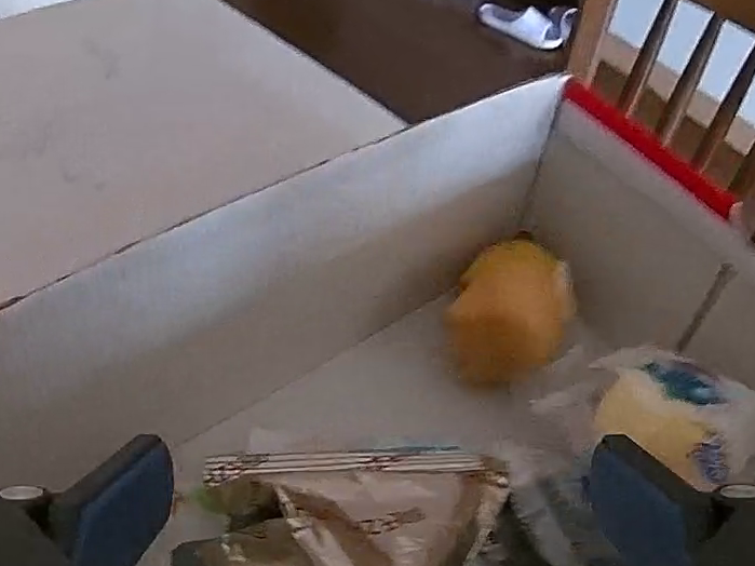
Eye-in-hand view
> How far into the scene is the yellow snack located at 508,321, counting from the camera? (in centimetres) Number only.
31.3
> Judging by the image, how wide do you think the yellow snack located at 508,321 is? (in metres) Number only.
0.055
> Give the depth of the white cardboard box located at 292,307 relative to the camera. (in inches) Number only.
11.8
